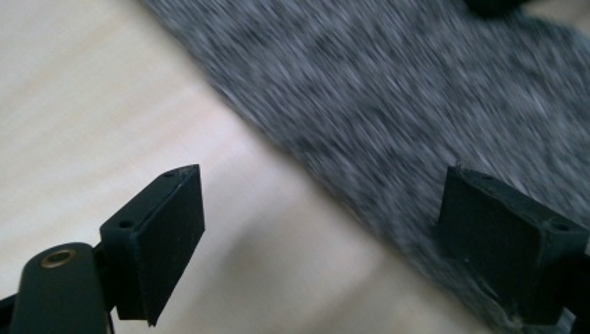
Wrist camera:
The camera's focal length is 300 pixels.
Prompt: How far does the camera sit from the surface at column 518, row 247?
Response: Estimated at 7.1cm.

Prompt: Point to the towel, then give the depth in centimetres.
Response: column 418, row 89, 15.4cm

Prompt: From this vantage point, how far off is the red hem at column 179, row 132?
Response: This photo doesn't show any red hem.

